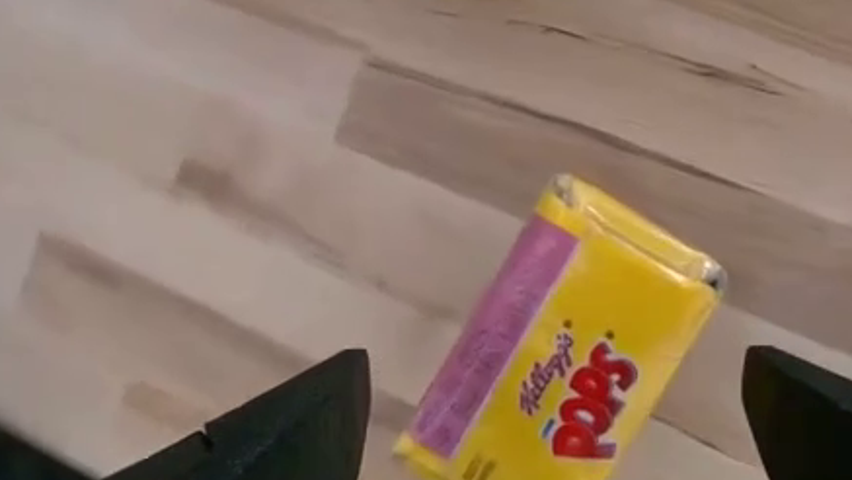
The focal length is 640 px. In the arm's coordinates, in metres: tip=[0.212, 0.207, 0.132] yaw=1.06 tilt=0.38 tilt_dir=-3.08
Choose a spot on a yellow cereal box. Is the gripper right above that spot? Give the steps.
Yellow cereal box: at (597, 303)
Spot straight below the gripper: (575, 353)
Gap right in the image ≈ 0.004 m
Gap up in the image ≈ 0.011 m
Image right, in the arm's axes = (cos(yaw), sin(yaw)) = (cos(1.06), sin(1.06)) = (0.489, 0.872)
Image up, in the arm's axes = (-sin(yaw), cos(yaw)) = (-0.872, 0.489)
Move = gap right * image right + gap up * image up = 0.004 * (0.489, 0.872) + 0.011 * (-0.872, 0.489) = (-0.008, 0.009) m
New position = tip + move = (0.212, 0.207) + (-0.008, 0.009) = (0.204, 0.216) m
Length of the move = sqrt((-0.008)^2 + 0.009^2) = 0.012 m
Lined up (within 0.02 m)? 0.012 < 0.02, so yes
